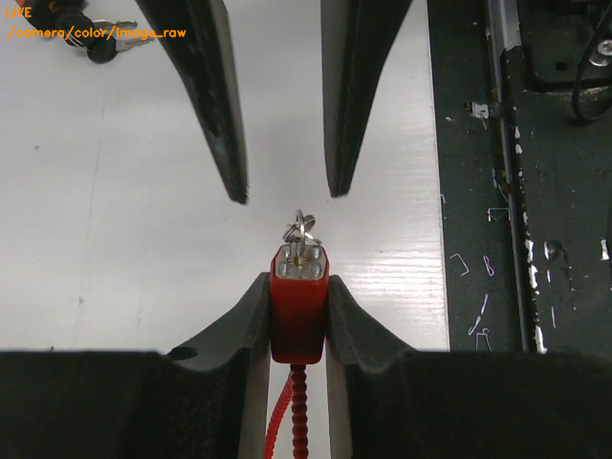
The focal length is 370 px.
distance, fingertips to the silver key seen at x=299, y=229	2.9 cm
